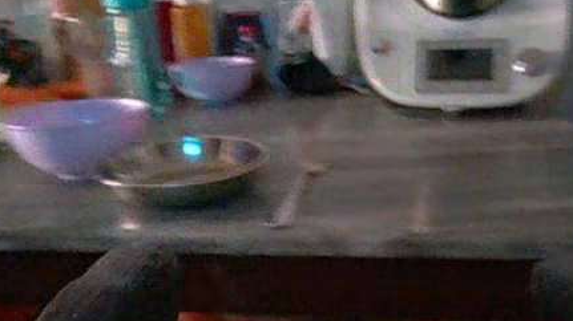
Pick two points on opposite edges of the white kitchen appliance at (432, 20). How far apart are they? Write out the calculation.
True span ≈ 28.8 cm
Endpoints: (355, 20), (571, 20)
Span in pixels = 571 − 355 = 216 px
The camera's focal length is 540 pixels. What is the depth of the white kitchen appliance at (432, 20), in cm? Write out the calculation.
Distance from the camera = focal length × true span / span in pixels = 540 × 28.8 / 216 = 72.0 cm
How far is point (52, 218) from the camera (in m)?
0.433
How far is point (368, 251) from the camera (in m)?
0.388
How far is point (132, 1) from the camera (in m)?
0.736
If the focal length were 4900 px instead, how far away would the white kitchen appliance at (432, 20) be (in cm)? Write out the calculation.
Distance from the camera = focal length × true span / span in pixels = 4900 × 28.8 / 216 = 653.3 cm
